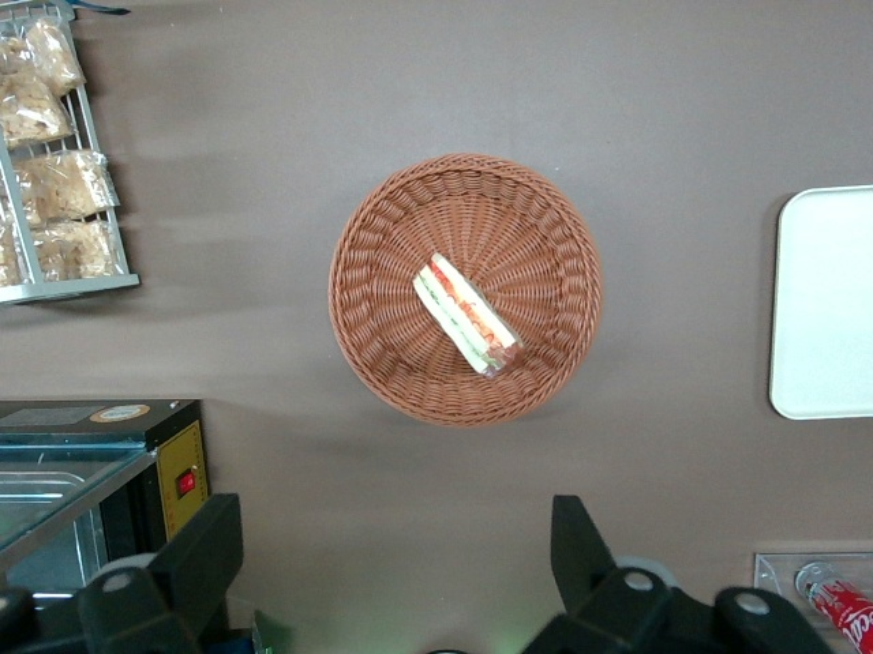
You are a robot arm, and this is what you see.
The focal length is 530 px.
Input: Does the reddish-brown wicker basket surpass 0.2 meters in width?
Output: yes
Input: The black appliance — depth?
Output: ~0.516 meters
